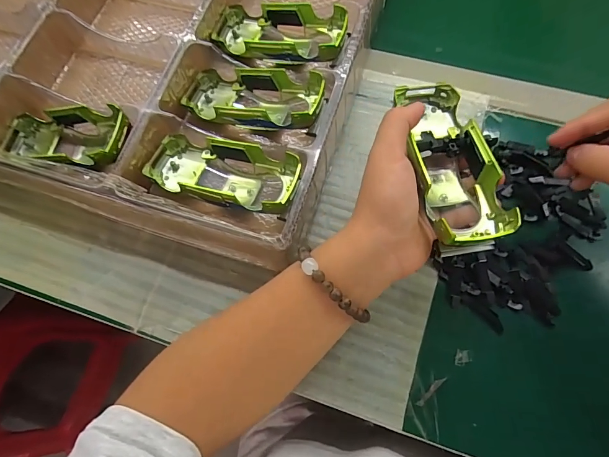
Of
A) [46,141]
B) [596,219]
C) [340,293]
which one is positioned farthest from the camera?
[46,141]

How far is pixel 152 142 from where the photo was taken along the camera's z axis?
310 mm

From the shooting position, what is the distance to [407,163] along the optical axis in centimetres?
22.8

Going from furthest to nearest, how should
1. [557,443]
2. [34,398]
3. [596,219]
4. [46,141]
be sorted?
[34,398]
[46,141]
[596,219]
[557,443]

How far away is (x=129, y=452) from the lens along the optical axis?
0.205 m

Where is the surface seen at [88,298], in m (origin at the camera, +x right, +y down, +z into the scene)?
(-0.185, 0.060, 0.306)

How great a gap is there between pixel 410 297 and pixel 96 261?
27.2 cm

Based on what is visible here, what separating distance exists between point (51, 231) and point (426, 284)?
337 mm

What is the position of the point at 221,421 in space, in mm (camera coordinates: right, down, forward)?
(-54, 126, 234)

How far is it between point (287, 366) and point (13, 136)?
0.334 meters

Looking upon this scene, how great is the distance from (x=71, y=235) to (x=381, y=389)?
0.298m

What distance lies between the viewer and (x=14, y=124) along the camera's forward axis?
337 millimetres

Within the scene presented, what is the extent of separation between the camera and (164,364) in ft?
0.789

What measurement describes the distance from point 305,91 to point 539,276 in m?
0.255

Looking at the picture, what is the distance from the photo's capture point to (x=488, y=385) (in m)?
0.275

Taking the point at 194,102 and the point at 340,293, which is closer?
the point at 340,293

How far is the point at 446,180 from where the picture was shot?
276mm

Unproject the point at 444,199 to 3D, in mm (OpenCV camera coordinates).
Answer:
(105, -22, 268)

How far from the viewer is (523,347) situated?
0.281 meters

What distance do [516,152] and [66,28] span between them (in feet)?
1.501

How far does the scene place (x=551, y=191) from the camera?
1.016 ft

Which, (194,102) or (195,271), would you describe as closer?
(195,271)

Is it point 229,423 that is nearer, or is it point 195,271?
point 229,423
